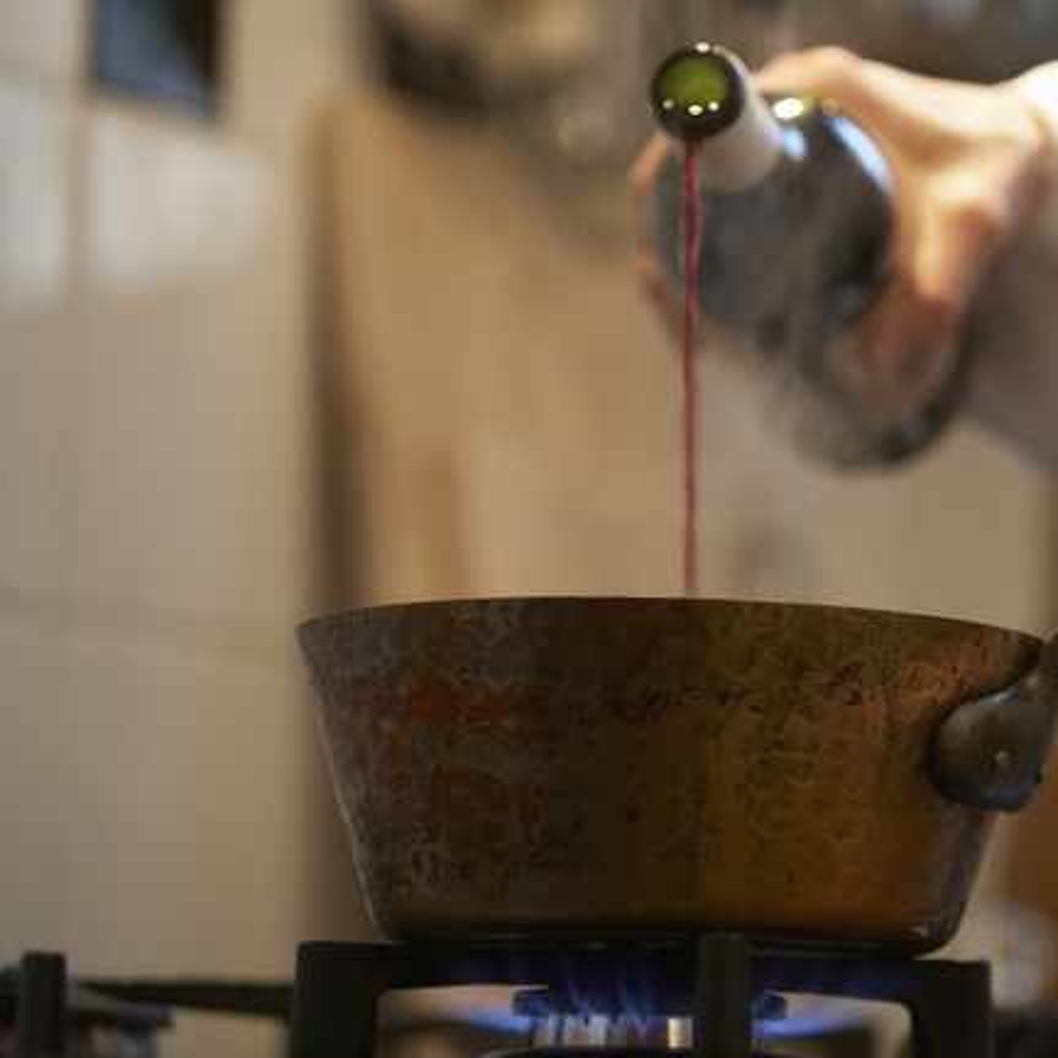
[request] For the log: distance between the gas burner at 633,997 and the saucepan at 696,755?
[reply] 79 mm
